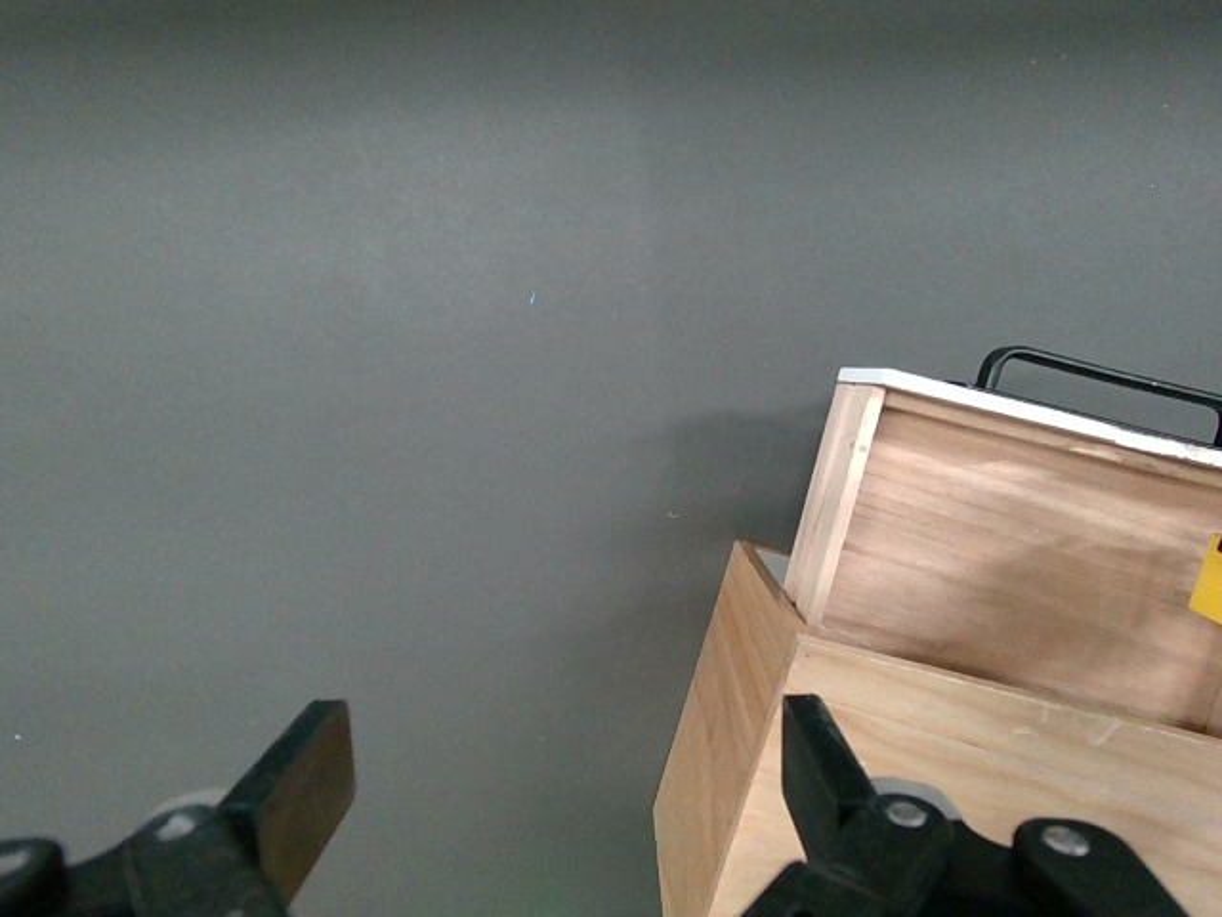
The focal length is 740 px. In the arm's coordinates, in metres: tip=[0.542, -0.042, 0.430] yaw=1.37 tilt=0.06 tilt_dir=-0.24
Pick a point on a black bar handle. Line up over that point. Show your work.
Black bar handle: at (990, 371)
Spot straight below the gripper: (605, 465)
Offset right in the image ≈ 0.234 m
Offset up in the image ≈ 0.073 m
Image right, in the arm's axes = (cos(yaw), sin(yaw)) = (cos(1.37), sin(1.37)) = (0.199, 0.980)
Image up, in the arm's axes = (-sin(yaw), cos(yaw)) = (-0.980, 0.199)
Move = offset right · image right + offset up · image up = 0.234 · (0.199, 0.980) + 0.073 · (-0.980, 0.199) = (-0.025, 0.244) m
New position = tip + move = (0.542, -0.042) + (-0.025, 0.244) = (0.517, 0.202) m
Length of the move = √((-0.025)² + 0.244²) = 0.245 m
Already lined up (within 0.02 m)? 0.245 ≥ 0.02, so no
